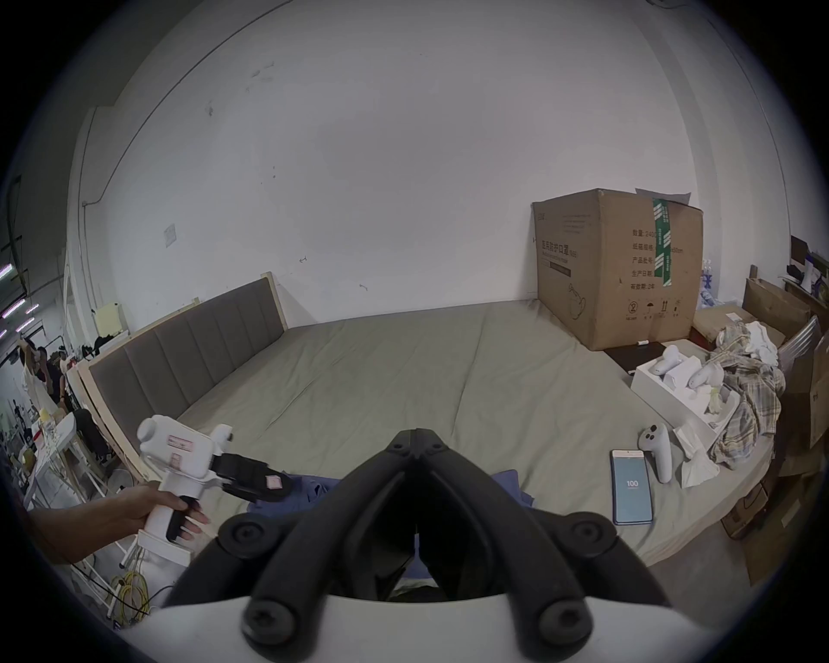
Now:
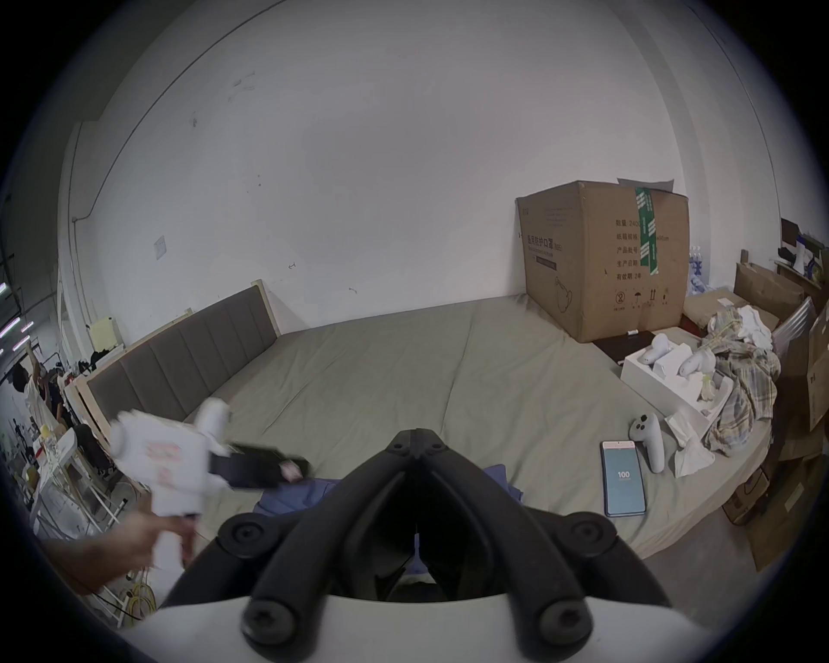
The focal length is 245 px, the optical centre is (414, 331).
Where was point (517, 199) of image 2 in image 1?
[534, 203]
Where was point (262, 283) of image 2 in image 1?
[272, 276]
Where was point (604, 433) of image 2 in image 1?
[614, 441]
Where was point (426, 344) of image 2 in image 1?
[437, 344]
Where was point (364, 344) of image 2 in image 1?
[374, 341]
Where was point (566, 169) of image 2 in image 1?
[582, 176]
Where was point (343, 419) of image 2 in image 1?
[352, 417]
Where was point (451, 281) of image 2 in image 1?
[463, 283]
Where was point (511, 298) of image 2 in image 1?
[522, 303]
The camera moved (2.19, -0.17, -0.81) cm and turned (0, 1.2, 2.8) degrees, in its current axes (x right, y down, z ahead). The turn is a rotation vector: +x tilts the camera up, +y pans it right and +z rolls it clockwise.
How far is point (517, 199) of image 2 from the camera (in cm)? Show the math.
Same point in image 1: (534, 203)
Lens distortion: too large to triangulate
Estimated depth ≈ 101.8 cm
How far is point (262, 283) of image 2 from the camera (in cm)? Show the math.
Same point in image 1: (272, 276)
Lens distortion: too large to triangulate
Estimated depth ≈ 132.1 cm
